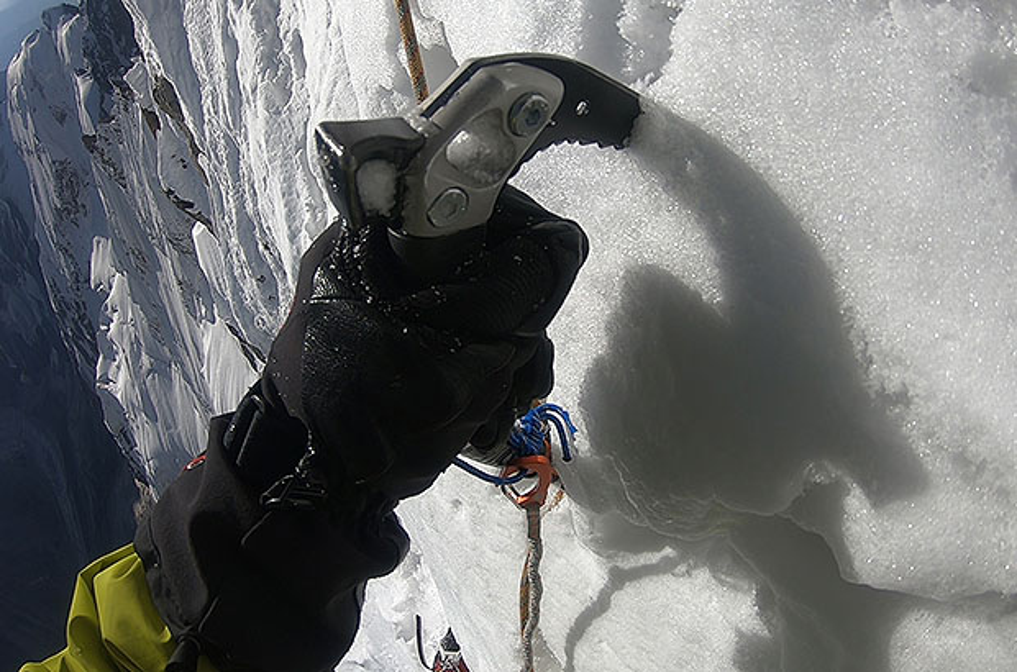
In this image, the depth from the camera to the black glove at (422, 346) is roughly 641 mm.
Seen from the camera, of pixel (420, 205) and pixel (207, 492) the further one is pixel (207, 492).
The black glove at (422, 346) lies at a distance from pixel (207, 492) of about 157 mm.
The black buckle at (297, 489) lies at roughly 684 mm from the camera.
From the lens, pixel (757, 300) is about 708 mm away.
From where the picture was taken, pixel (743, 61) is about 699 mm away.
